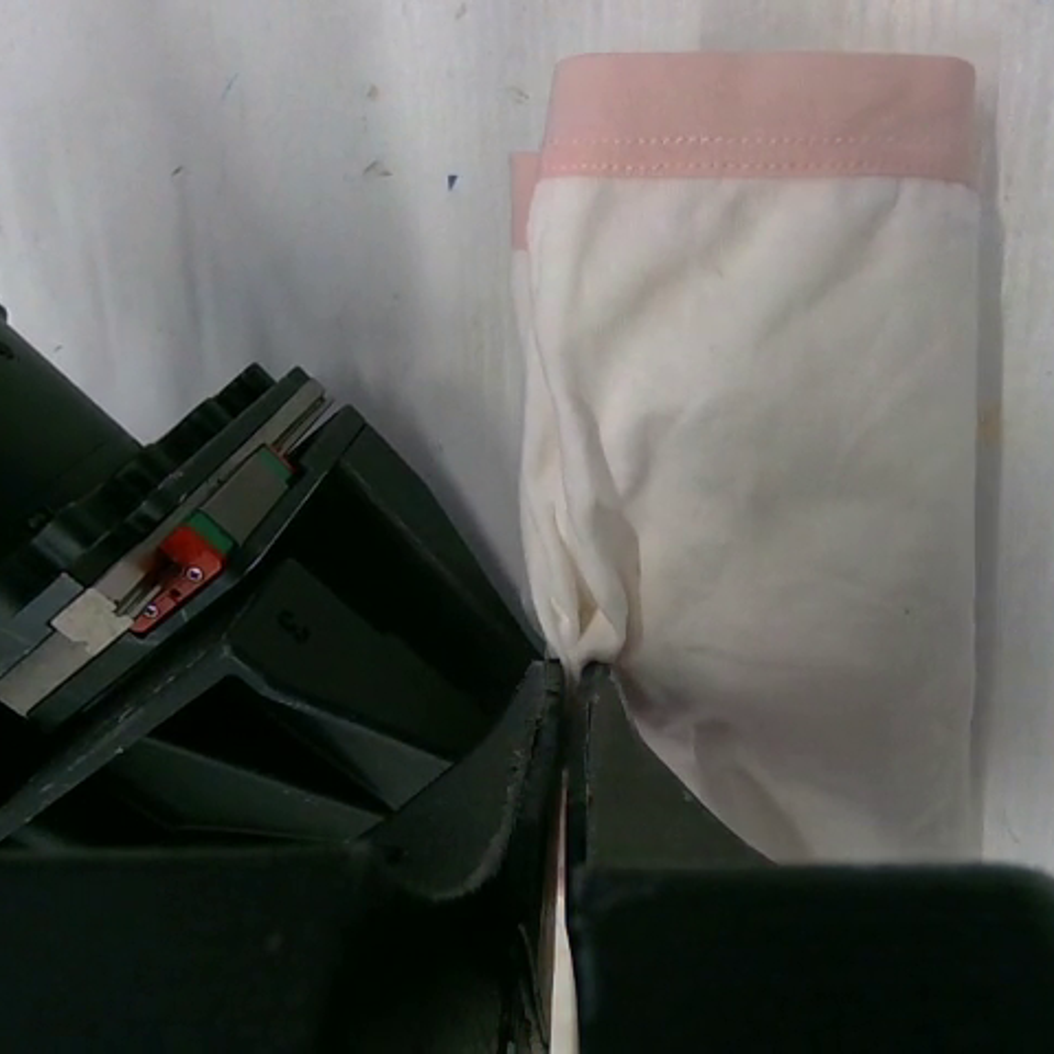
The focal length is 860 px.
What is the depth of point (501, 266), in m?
0.167
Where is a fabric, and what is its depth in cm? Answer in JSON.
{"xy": [747, 231], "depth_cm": 12.9}
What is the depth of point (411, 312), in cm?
17.9
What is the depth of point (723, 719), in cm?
14.6
